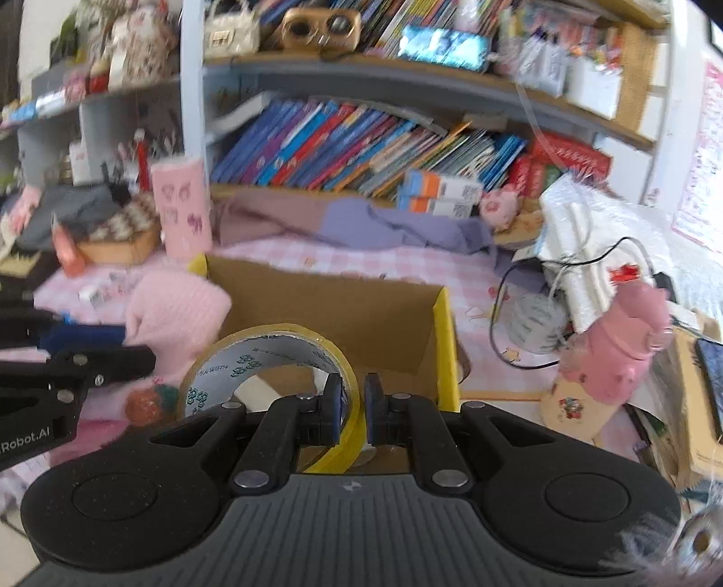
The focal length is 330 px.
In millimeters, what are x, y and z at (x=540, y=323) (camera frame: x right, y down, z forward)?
(250, 30, 392)

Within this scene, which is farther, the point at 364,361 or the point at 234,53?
the point at 234,53

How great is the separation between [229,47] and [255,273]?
47.6cm

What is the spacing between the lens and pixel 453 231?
23.27 inches

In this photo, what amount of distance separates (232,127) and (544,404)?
0.692 m

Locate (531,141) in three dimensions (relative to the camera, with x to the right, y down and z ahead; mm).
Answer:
(381, -332, 574)

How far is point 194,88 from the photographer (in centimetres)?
49.3

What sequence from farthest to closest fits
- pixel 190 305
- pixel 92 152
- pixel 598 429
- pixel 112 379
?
pixel 92 152 → pixel 598 429 → pixel 190 305 → pixel 112 379

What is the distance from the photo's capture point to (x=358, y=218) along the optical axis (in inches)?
21.91

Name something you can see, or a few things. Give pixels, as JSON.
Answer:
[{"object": "tape roll", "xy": [271, 361]}]

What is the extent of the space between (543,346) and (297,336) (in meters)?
0.373

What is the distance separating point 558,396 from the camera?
0.289 m

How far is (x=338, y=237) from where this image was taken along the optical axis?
1.842ft

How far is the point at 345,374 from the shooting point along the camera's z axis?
0.421 feet

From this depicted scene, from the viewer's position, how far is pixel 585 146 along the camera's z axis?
555 millimetres

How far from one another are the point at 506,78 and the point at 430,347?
18.51 inches

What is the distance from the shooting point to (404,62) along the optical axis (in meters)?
0.458

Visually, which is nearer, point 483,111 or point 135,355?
point 135,355
